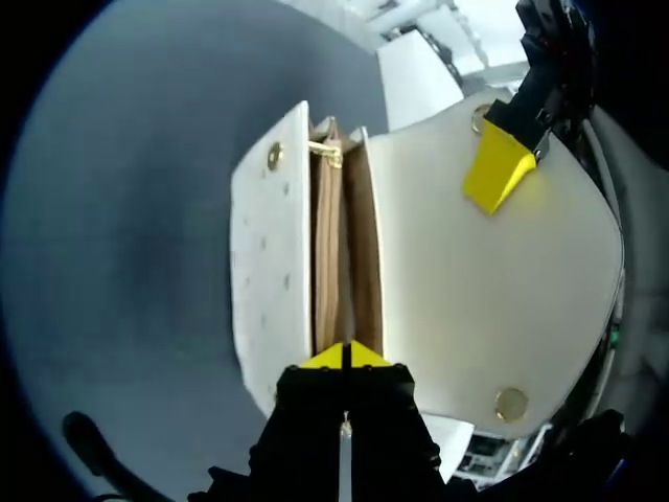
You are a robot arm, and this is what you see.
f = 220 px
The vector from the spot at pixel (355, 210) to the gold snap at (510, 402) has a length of 150 millimetres.
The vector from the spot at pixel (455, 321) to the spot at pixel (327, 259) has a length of 79 millimetres.
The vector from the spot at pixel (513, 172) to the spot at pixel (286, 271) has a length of 118 millimetres.
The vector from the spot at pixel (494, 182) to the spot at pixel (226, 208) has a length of 212 millimetres.
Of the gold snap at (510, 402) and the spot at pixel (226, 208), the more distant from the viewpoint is the spot at pixel (226, 208).
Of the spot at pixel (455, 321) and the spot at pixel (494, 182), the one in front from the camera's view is the spot at pixel (494, 182).
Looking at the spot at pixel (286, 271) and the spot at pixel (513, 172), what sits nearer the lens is the spot at pixel (513, 172).
